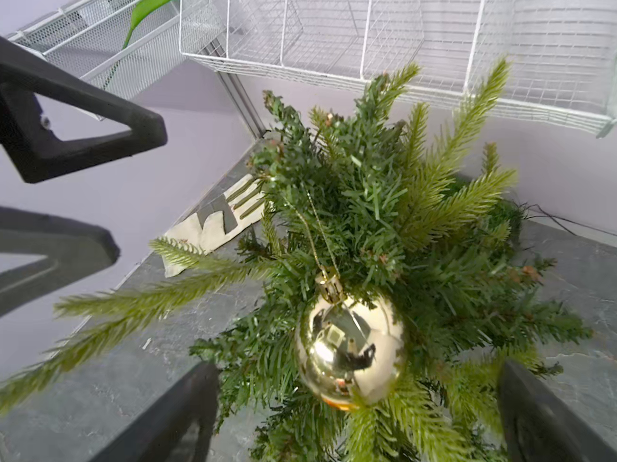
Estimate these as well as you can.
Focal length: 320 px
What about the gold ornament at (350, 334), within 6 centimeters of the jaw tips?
yes
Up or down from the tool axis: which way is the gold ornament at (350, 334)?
down
